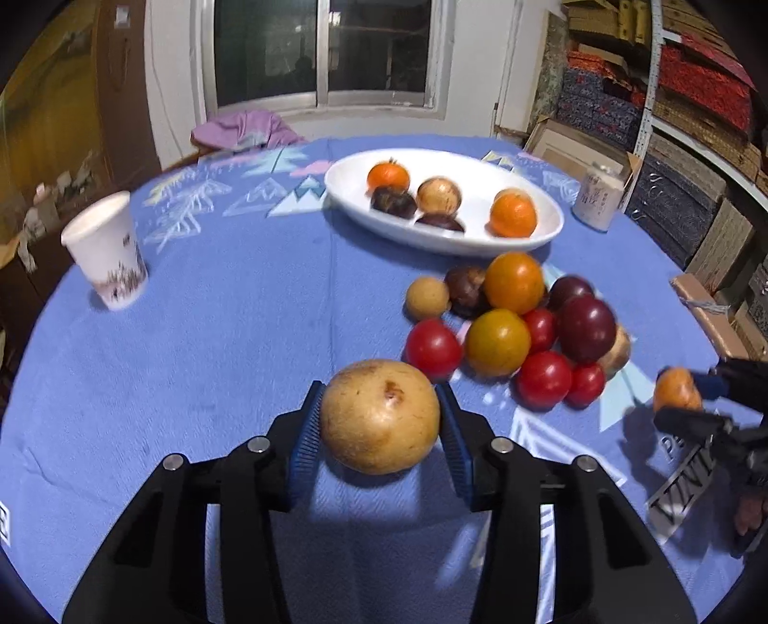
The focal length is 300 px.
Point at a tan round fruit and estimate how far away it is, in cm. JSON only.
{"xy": [379, 416], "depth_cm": 9.1}
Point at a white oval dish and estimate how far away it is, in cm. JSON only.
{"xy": [480, 240], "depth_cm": 19.6}
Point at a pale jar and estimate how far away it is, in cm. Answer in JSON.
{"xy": [600, 197], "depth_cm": 29.2}
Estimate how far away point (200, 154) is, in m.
0.822
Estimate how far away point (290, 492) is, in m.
0.067
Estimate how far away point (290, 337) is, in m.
0.176
